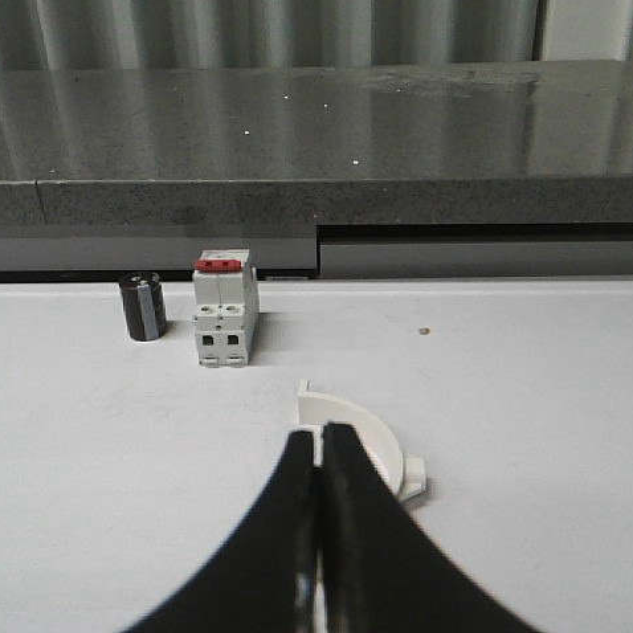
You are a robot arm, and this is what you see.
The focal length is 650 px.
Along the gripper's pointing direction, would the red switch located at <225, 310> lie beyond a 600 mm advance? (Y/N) N
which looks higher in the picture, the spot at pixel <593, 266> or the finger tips In the picture, the spot at pixel <593, 266> appears higher than the finger tips.
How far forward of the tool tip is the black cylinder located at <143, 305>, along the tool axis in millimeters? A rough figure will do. The axial distance from the jaws to the black cylinder located at <143, 305> is 352 mm.
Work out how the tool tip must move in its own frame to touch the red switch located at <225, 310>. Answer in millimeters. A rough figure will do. The TCP reaches the red switch located at <225, 310> after a tool-frame translation of 70 mm left, 93 mm down and 319 mm forward.
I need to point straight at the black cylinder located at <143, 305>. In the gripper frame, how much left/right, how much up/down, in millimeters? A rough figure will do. To center the black cylinder located at <143, 305> on the tool axis, the gripper moves 136 mm left and 102 mm down.
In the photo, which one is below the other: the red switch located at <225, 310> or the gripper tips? The gripper tips appear below the red switch located at <225, 310> in the photo.
